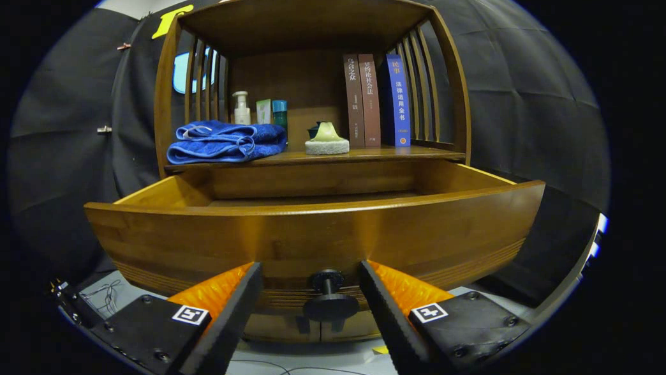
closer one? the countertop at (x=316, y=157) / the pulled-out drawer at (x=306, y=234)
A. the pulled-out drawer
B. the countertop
A
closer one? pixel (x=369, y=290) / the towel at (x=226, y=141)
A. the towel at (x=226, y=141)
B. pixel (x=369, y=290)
B
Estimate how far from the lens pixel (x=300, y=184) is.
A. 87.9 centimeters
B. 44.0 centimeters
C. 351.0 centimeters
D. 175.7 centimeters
B
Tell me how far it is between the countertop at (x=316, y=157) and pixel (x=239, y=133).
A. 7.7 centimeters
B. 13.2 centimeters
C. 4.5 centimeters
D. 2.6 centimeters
B
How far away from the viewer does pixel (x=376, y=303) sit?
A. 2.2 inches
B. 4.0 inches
B
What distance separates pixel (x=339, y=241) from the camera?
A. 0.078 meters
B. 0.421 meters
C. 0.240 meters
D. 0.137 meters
D
